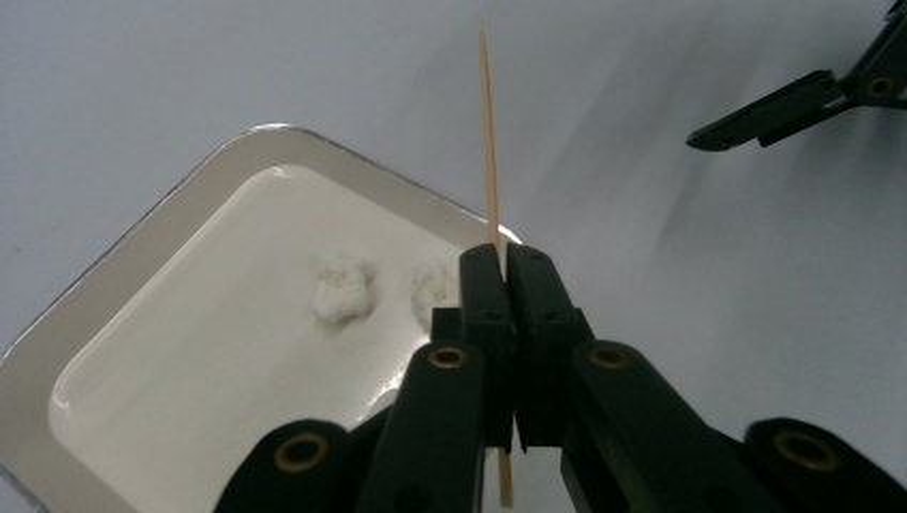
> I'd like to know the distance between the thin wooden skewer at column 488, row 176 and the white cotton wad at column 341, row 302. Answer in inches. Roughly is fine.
3
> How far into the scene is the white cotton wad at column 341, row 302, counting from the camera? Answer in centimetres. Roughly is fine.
17
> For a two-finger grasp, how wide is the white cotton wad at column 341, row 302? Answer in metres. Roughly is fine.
0.02
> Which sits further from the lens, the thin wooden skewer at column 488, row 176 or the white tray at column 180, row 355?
thin wooden skewer
